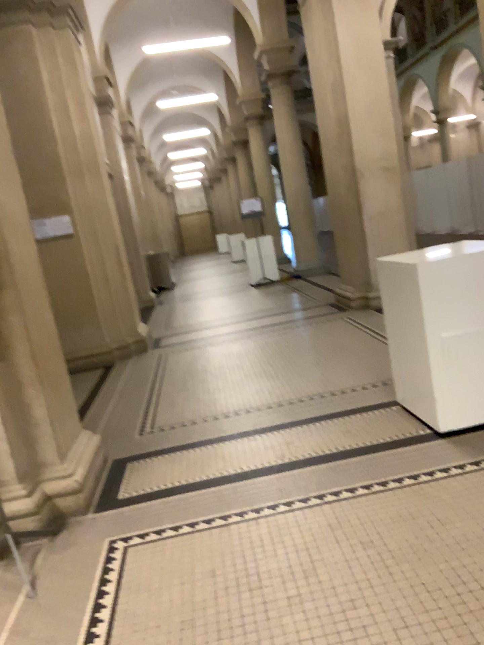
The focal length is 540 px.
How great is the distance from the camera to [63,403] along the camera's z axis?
10.3ft

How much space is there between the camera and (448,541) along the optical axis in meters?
2.14

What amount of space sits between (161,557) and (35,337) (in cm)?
137

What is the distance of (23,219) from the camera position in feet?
9.82

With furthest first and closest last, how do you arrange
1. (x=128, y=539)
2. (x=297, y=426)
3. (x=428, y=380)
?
(x=297, y=426) → (x=428, y=380) → (x=128, y=539)

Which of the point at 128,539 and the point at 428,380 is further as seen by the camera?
the point at 428,380

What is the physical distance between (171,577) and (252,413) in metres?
1.80

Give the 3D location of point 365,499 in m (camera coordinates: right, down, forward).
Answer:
(0.57, 0.84, 2.54)

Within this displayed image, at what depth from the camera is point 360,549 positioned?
2191 millimetres

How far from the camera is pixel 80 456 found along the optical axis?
10.3ft

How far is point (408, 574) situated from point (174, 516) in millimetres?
1185

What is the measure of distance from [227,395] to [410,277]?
1966 mm

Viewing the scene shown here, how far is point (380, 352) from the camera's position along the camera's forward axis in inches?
191

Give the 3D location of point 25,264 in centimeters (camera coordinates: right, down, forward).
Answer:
(-119, -31, 297)

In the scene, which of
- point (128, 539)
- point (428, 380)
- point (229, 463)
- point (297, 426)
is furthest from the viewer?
point (297, 426)

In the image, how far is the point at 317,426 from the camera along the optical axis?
11.5 feet

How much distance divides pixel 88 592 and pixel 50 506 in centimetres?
69

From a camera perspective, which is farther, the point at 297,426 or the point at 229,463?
the point at 297,426

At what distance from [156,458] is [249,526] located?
1131 mm

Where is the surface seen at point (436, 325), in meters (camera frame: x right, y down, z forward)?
(1.04, 0.02, 2.92)

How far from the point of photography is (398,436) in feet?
10.3

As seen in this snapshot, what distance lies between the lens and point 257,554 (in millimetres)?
2281
